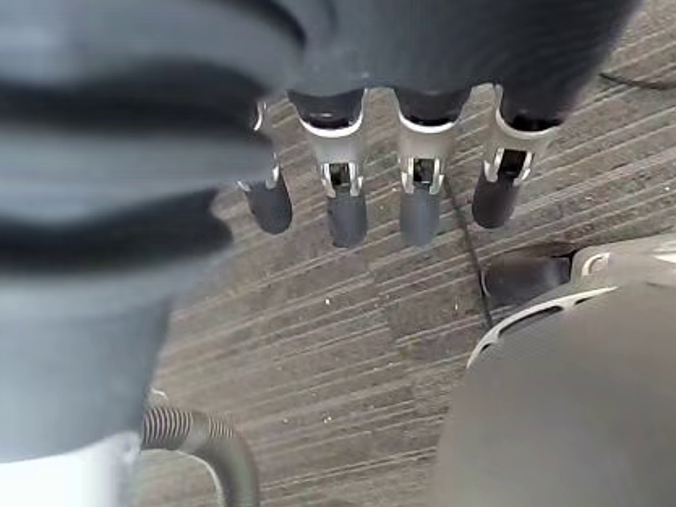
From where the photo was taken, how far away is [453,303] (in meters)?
0.61

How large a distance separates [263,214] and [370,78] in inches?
4.18

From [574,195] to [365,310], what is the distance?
0.28 meters

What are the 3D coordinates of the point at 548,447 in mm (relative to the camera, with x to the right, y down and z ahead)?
(50, 46, 114)

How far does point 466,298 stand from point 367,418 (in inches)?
8.39

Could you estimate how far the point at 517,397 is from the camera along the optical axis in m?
0.14

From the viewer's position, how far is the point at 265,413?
719 millimetres

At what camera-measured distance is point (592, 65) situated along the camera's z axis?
105 millimetres

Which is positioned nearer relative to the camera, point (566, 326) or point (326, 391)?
point (566, 326)

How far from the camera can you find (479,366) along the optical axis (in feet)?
0.59

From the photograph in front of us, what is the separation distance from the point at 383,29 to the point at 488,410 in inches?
4.48

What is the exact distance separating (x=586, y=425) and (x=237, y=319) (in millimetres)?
639

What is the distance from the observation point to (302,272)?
26.66 inches

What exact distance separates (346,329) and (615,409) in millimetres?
559

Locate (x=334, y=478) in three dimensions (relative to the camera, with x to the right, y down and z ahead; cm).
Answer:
(-0.4, 31.8, 69.3)

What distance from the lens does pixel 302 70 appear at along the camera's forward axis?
0.232 ft

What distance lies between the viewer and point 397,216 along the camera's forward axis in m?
0.63

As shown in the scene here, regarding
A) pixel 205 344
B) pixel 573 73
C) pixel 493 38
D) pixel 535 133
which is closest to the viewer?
pixel 493 38

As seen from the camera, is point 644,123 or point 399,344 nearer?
point 644,123

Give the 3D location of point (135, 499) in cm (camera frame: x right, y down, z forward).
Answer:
(-32.6, 39.9, 81.6)

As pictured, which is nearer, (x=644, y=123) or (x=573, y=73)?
(x=573, y=73)

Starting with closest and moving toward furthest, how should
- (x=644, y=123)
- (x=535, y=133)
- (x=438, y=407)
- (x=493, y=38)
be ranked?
1. (x=493, y=38)
2. (x=535, y=133)
3. (x=644, y=123)
4. (x=438, y=407)

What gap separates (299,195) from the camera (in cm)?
66.8
